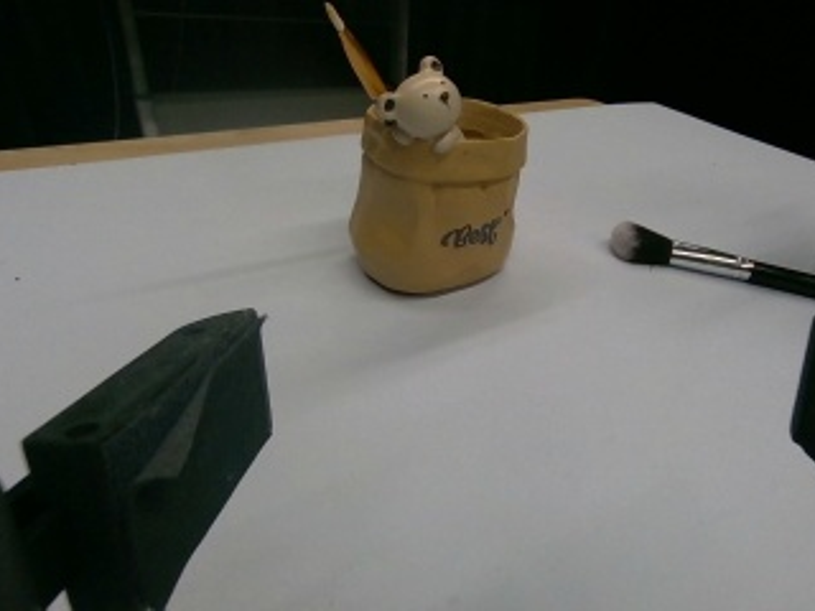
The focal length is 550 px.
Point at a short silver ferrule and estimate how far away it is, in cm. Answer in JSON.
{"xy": [696, 258], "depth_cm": 31.8}
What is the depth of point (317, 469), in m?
0.18
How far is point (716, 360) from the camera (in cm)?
25.6
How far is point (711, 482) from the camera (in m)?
0.20
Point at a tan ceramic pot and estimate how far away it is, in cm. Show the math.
Pixel: (434, 204)
Edges: (360, 184), (514, 207)
Apparent size = √((514 - 360)² + (207 - 184)²) = 156 px
Physical size ≈ 7.4 cm
Depth = focal length · physical size / apparent size = 550 · 7.4 / 156 = 26.1 cm
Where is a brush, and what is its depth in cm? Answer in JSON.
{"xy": [640, 245], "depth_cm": 31.8}
